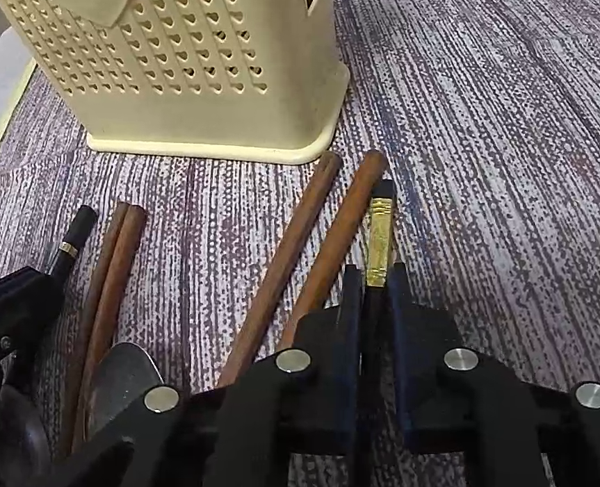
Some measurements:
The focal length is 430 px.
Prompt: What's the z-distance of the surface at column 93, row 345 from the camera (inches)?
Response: That's 5.4 in.

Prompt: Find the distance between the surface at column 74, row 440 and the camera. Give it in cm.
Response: That's 12.2 cm.

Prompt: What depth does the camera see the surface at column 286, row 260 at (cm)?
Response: The depth is 14.0 cm.

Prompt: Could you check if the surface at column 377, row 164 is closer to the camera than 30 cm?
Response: Yes

